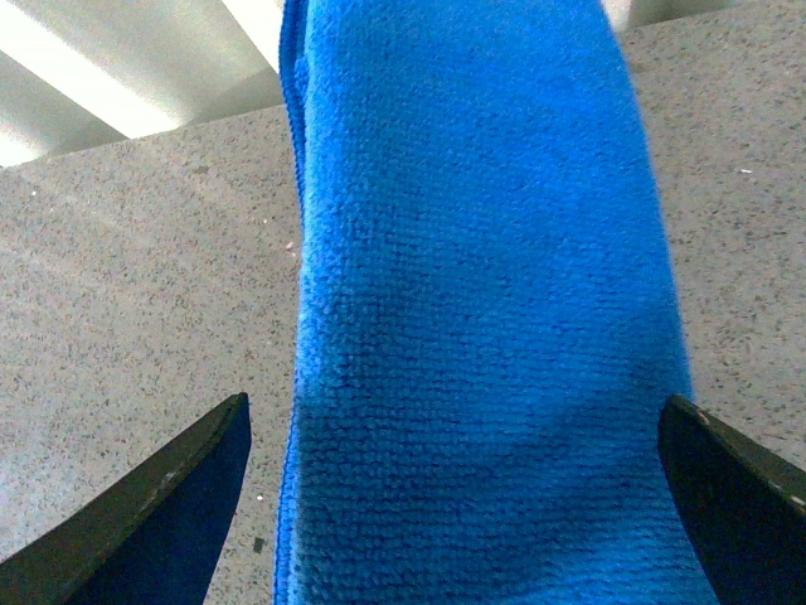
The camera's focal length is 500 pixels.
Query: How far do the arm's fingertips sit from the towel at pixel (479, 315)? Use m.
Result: Approximately 0.023 meters
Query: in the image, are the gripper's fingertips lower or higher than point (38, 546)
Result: Higher
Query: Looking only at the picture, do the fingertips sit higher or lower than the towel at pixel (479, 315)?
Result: Lower
